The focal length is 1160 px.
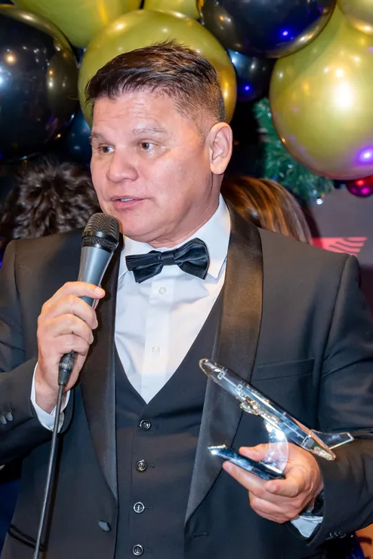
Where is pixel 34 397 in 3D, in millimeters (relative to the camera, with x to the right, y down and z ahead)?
(-223, 173, 1702)

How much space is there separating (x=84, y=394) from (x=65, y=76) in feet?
3.88

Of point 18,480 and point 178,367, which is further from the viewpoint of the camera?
point 18,480

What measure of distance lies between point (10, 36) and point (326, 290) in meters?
1.21

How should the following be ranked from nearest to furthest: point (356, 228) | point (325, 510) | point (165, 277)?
1. point (325, 510)
2. point (165, 277)
3. point (356, 228)

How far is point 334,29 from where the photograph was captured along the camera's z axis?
2.76 metres

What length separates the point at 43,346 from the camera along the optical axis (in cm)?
160

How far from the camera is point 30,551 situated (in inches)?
70.9

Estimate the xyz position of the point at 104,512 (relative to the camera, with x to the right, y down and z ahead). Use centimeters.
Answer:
(-12, 36, 176)

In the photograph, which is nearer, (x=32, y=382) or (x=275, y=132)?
(x=32, y=382)

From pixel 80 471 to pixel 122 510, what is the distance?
0.31 feet

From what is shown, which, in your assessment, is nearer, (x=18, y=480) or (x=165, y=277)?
(x=165, y=277)

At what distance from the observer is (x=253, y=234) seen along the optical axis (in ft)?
6.44

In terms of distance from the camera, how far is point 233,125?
10.4 feet

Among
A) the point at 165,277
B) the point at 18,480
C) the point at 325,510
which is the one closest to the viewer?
the point at 325,510

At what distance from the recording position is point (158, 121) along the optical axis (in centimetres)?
182

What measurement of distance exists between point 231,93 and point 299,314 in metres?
1.00

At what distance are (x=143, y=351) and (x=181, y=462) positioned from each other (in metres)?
0.21

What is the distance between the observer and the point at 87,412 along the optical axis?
70.6 inches

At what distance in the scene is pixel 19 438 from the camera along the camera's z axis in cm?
174

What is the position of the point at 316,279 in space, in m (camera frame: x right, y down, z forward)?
(0.21, 0.00, 1.89)

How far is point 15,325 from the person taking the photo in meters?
1.92

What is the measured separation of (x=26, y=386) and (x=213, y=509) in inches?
13.3
